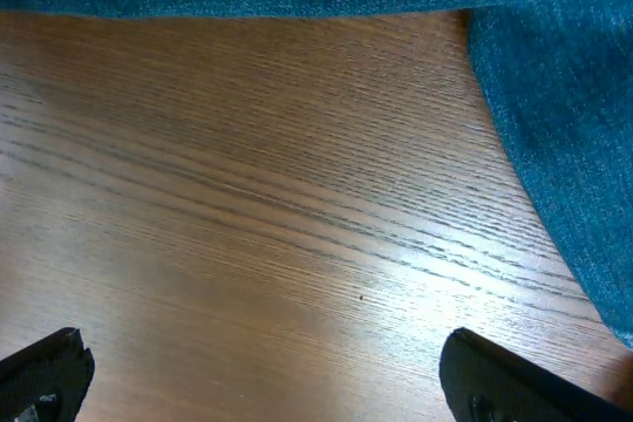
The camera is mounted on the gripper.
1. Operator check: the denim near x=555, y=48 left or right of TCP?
right
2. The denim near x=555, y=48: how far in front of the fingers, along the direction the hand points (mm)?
69
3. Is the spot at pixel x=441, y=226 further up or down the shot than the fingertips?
up
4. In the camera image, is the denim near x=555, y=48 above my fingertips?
yes
